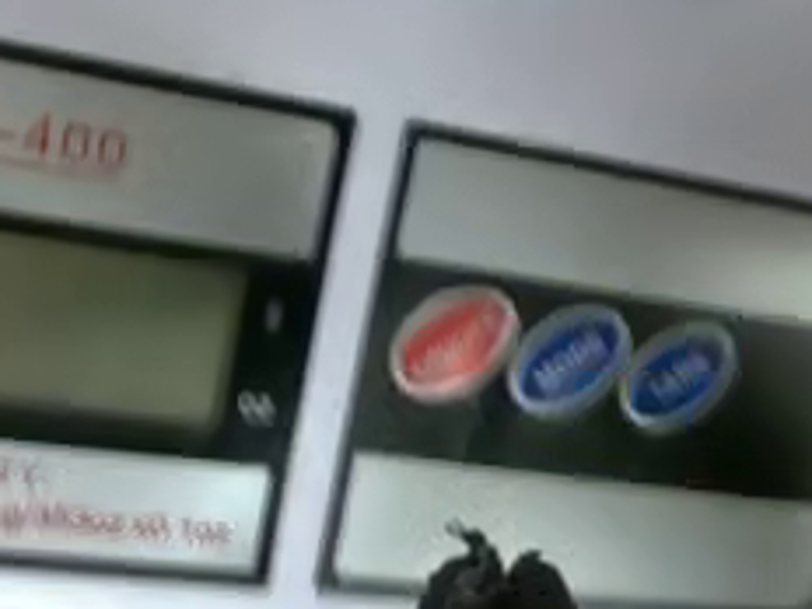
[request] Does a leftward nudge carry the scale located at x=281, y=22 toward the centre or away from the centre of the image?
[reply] Away from the centre.
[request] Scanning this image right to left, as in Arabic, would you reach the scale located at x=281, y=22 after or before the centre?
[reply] After.
